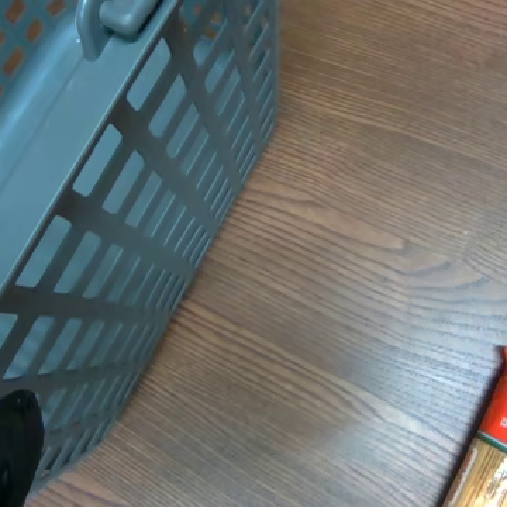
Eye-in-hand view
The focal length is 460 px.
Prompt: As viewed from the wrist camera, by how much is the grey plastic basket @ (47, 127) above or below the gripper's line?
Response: 0.048 meters up

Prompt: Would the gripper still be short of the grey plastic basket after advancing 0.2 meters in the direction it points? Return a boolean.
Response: False

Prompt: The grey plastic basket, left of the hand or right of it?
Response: Left

